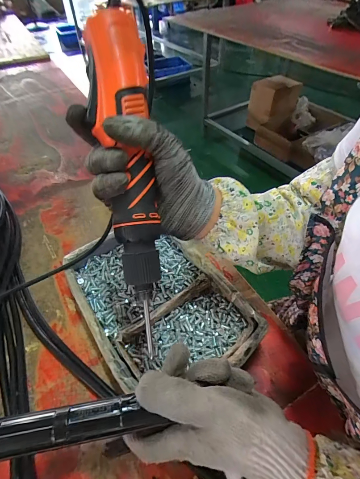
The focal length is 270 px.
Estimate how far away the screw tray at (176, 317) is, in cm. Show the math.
Edges: (111, 232), (233, 366)
Physical size ≈ 25.0 cm
Size in pixels = √((233 − 111)² + (366 − 232)²) = 181 px
Depth = focal length × physical size / size in pixels = 270 × 25.0 / 181 = 37.3 cm
